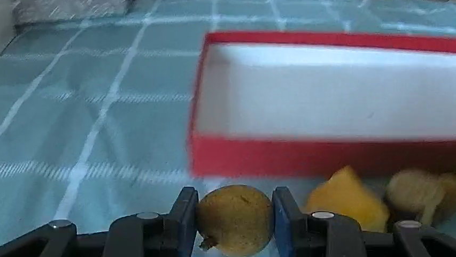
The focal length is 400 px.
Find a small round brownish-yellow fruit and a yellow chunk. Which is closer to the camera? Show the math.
Small round brownish-yellow fruit: pixel (233, 217), depth ~ 13.1 cm
Yellow chunk: pixel (344, 195), depth ~ 20.4 cm
Depths: 13.1 < 20.4
Answer: small round brownish-yellow fruit
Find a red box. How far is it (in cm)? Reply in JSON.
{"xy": [281, 103], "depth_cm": 33.4}
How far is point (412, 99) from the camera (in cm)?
34.3
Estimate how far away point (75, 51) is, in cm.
43.2
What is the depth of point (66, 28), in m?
0.51
